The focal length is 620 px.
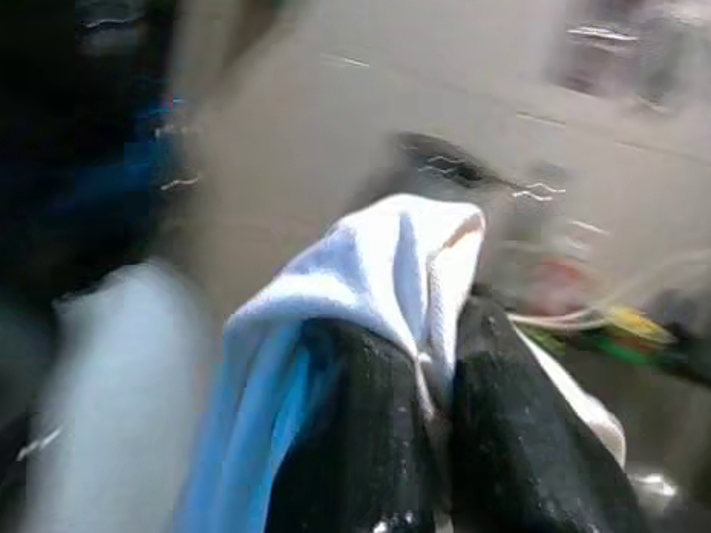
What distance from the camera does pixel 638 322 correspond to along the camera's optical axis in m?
0.922

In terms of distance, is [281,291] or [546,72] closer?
[281,291]

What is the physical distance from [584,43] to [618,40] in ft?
0.163

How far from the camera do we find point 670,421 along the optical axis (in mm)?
874

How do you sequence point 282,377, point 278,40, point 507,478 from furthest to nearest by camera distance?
point 278,40 > point 282,377 > point 507,478

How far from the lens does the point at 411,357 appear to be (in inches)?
2.91

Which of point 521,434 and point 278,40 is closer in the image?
point 521,434

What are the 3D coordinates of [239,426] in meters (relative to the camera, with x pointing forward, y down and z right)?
(0.093, 0.024, -0.017)

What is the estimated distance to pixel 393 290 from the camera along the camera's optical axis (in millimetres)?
82

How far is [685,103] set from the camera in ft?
2.989

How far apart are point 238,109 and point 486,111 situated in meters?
0.346

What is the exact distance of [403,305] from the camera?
8.0 cm

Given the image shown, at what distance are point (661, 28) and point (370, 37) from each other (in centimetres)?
41.5

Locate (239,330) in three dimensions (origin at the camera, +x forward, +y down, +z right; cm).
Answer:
(9.9, 1.0, -1.8)

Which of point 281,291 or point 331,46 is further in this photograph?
point 331,46

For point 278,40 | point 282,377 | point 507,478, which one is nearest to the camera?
point 507,478

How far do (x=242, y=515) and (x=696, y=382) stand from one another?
1002 millimetres

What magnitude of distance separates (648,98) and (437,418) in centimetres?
96.2

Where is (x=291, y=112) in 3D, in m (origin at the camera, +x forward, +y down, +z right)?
(0.866, -0.213, -0.088)

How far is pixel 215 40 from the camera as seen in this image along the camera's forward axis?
831 millimetres

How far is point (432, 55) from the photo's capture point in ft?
2.815

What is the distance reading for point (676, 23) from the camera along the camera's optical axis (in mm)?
875

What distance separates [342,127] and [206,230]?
238mm
